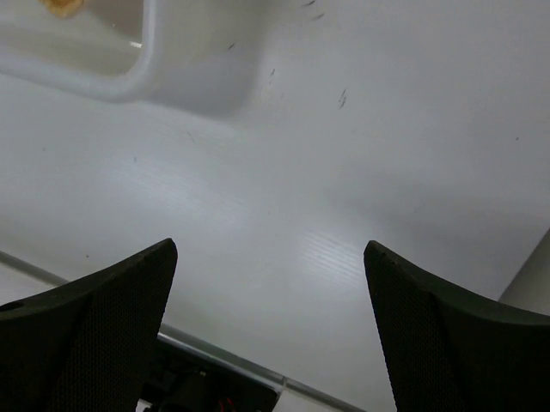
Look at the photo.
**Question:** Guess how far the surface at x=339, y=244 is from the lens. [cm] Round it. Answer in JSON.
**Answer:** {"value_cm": 36}

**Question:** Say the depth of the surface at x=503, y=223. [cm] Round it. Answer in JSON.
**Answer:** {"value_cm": 33}

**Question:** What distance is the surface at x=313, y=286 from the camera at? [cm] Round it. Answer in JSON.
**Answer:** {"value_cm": 38}

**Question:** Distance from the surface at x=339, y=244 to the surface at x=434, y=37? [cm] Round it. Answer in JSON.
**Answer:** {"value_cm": 21}

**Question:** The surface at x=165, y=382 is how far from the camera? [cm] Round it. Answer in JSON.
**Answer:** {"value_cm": 45}

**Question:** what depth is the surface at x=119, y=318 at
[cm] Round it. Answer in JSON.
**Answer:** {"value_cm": 10}

